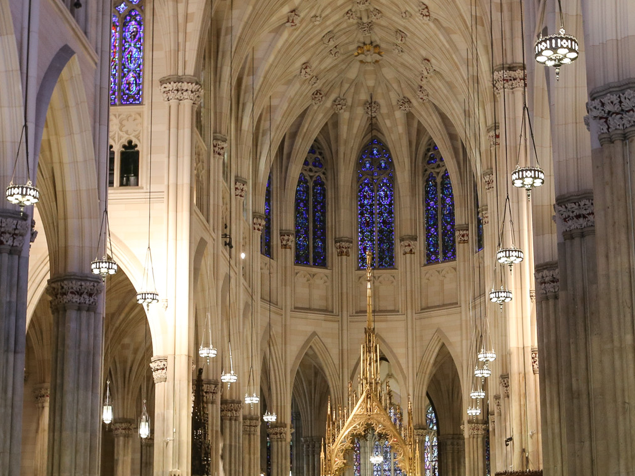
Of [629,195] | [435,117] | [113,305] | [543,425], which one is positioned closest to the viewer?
[629,195]

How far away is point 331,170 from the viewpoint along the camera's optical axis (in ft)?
192

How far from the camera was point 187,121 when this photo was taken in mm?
37596

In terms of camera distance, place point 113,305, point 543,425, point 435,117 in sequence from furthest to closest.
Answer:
point 435,117
point 113,305
point 543,425

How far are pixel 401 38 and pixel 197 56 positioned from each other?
15035 millimetres

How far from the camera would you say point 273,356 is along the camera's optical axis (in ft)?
179

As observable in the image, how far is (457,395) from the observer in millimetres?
60622

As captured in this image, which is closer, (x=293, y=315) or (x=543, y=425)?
(x=543, y=425)

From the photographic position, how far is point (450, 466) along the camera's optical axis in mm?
59186

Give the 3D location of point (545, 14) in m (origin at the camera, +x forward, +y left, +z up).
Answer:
(23.27, -4.39, 4.30)

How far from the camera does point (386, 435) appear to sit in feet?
157

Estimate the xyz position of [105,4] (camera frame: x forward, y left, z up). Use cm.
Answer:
(2872, 505, 555)

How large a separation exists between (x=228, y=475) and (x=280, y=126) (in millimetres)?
15593

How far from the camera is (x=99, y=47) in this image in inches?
1116

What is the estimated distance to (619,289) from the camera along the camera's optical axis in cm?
1604

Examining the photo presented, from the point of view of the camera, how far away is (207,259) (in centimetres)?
4203

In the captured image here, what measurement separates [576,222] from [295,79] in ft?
106

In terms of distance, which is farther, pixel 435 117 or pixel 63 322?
pixel 435 117

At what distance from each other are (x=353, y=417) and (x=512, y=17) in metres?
19.4

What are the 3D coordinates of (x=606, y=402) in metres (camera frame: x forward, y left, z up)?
(16.36, -3.96, -2.26)

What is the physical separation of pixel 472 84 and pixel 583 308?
26.2 metres

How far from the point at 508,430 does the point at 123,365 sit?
660 inches

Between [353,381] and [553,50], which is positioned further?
[353,381]
